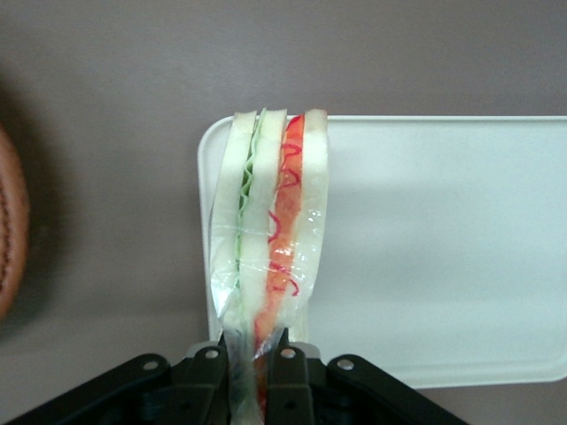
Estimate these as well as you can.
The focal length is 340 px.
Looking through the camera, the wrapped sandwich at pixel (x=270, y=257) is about 13 cm away.
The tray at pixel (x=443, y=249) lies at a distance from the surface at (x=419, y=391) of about 16 cm.
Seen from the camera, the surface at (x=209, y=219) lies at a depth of 29 cm.
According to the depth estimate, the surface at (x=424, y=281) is 33 cm from the camera.
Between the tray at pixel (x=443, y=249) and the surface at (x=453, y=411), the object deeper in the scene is the surface at (x=453, y=411).
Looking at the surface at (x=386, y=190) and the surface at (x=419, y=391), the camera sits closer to the surface at (x=386, y=190).
